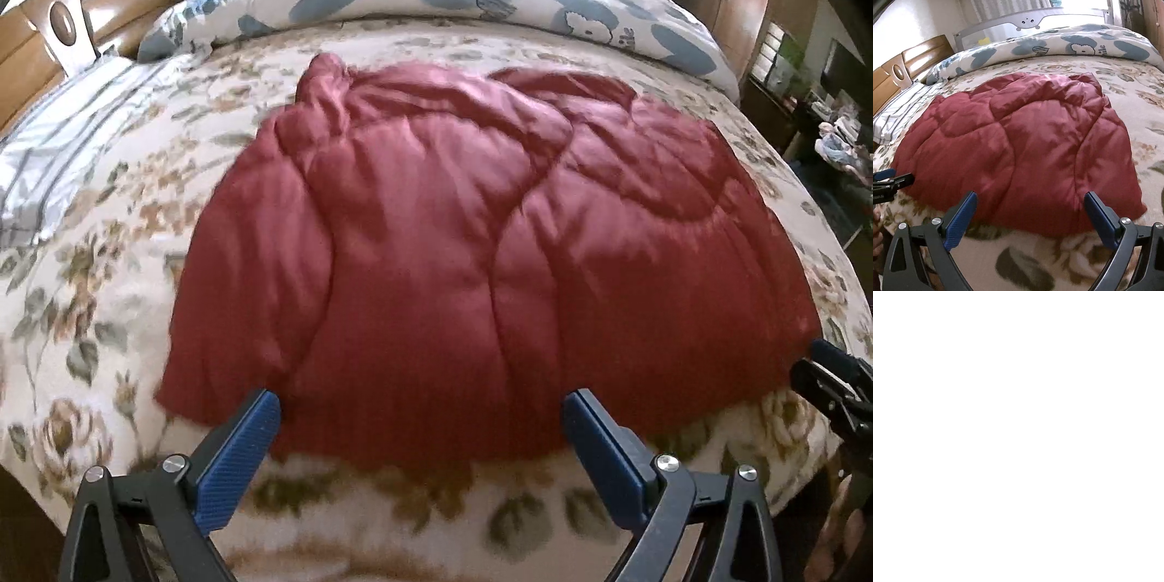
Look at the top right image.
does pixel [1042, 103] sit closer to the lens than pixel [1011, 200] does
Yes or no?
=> no
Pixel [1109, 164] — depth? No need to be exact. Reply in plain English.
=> Somewhere near 12 cm.
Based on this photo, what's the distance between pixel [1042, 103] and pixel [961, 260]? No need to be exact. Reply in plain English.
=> It comes to 25 cm.
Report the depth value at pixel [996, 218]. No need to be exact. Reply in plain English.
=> 13 cm, roughly.
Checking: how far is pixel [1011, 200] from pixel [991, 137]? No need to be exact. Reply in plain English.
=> ~8 cm
